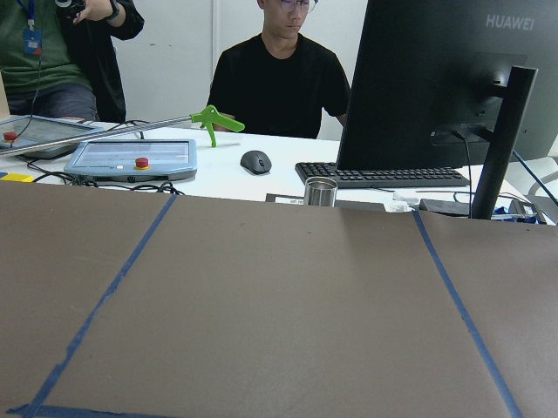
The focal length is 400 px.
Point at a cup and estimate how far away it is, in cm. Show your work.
Position in the image: (320, 189)
Edge pixels: (304, 191), (336, 191)
Span in pixels = 336 - 304 = 32 px
Actual span ≈ 5.4 cm
Depth = focal length × actual span / span in pixels = 400 × 5.4 / 32 = 67.5 cm
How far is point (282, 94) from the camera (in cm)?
141.1
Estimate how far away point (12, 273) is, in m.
0.462
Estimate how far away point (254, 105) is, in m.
1.423
